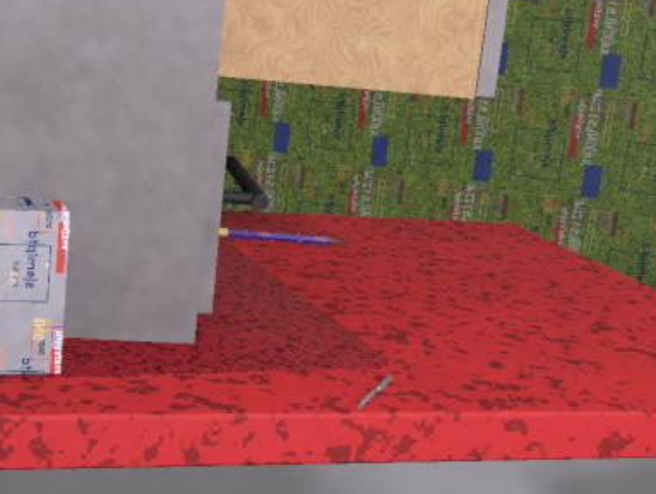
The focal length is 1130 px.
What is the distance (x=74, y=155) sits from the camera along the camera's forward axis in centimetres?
64.9

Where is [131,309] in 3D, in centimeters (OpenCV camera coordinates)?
(-11.9, 3.8, 67.7)

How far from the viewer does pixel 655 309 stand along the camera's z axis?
3.004ft

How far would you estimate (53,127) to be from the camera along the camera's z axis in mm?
643

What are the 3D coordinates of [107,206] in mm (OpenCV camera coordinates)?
(-130, -24, 660)

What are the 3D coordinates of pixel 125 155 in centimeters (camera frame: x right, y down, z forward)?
(-11.8, -5.3, 65.5)

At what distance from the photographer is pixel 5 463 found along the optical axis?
553 mm

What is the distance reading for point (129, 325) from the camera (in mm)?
679

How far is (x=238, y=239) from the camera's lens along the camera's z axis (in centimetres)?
99.5

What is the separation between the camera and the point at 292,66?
2.244 ft

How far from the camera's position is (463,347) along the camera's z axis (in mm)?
752

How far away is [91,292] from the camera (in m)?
0.67
